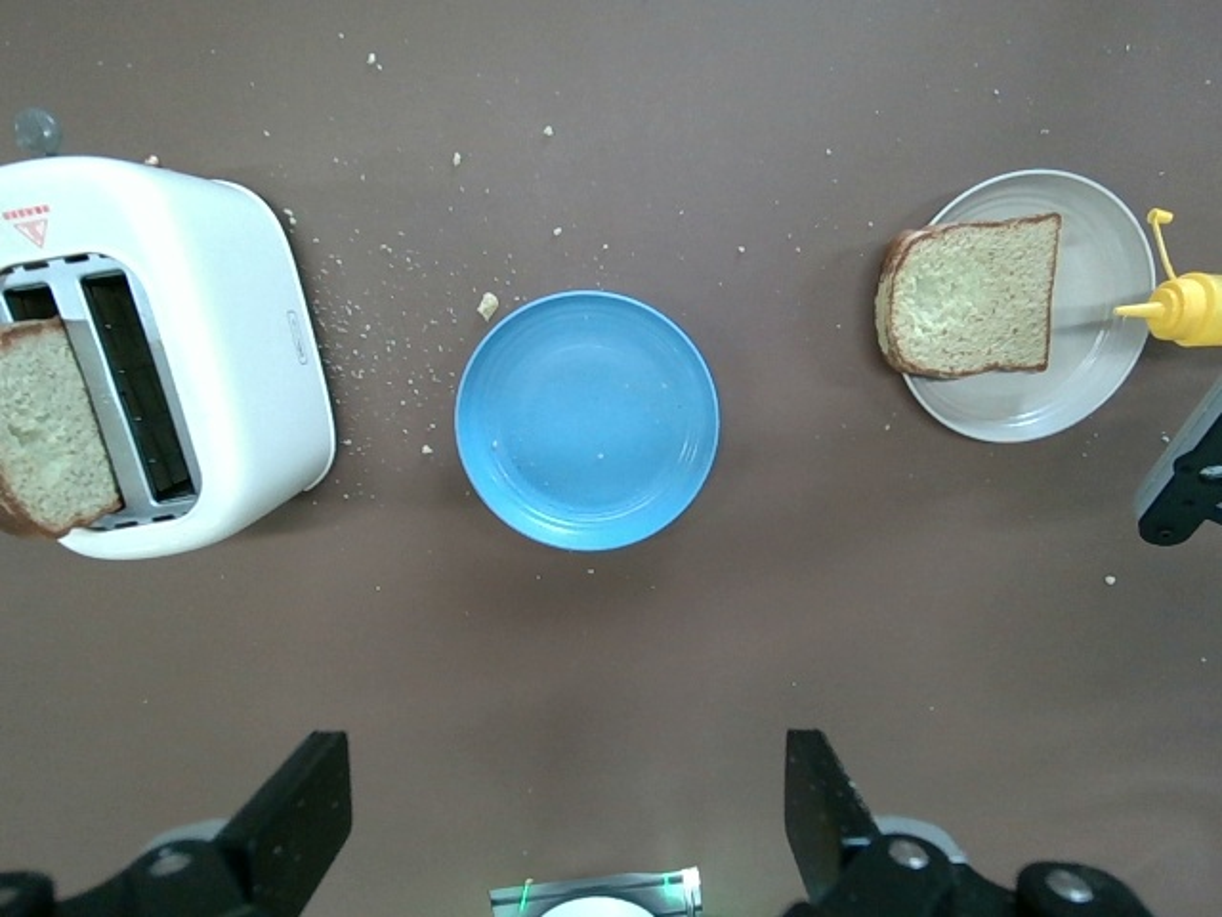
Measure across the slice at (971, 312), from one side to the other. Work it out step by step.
True span ≈ 10.8 cm
Edges: (964, 223), (977, 374)
Span in the image = √((977 - 964)² + (374 - 223)²) = 152 px
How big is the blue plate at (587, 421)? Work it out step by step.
True span ≈ 19.7 cm
Edges: (457, 420), (718, 420)
Span in the image = 718 - 457 = 261 px
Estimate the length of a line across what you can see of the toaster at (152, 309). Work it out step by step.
True span ≈ 21.1 cm
Edges: (114, 160), (212, 541)
Span in the image = √((212 - 114)² + (541 - 160)²) = 393 px
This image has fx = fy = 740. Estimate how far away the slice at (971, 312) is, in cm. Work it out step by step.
Depth = focal length × true span / span in the image = 740 × 10.8 / 152 = 52.6 cm
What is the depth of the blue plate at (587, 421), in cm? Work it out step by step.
Depth = focal length × true span / span in the image = 740 × 19.7 / 261 = 55.9 cm
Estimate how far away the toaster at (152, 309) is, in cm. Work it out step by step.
Depth = focal length × true span / span in the image = 740 × 21.1 / 393 = 39.7 cm
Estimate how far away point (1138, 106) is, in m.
0.533
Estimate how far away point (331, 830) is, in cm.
14.1
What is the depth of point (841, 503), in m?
0.603
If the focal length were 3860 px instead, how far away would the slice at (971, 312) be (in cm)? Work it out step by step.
Depth = focal length × true span / span in the image = 3860 × 10.8 / 152 = 274.3 cm
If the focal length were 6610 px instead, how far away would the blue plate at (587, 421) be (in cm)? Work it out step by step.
Depth = focal length × true span / span in the image = 6610 × 19.7 / 261 = 498.9 cm
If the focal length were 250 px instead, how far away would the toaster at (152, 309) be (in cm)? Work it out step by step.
Depth = focal length × true span / span in the image = 250 × 21.1 / 393 = 13.4 cm
